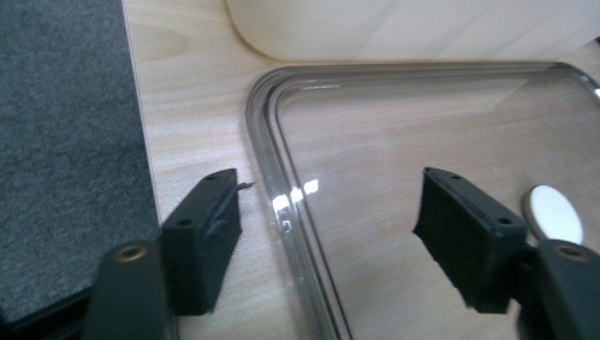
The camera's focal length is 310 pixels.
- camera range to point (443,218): 8.3 cm
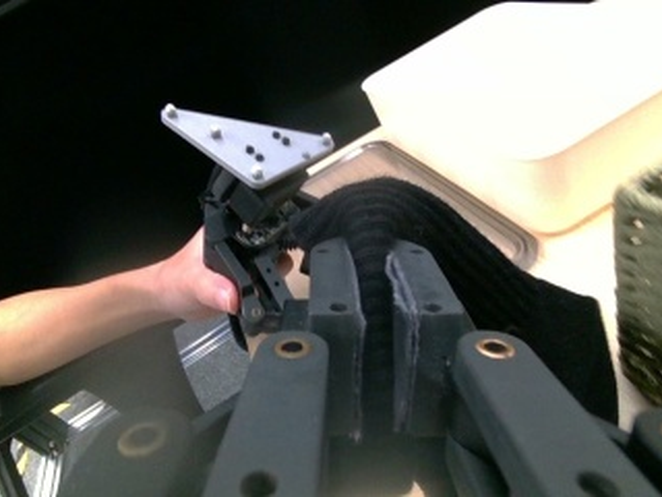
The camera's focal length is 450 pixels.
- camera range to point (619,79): 41.5 cm
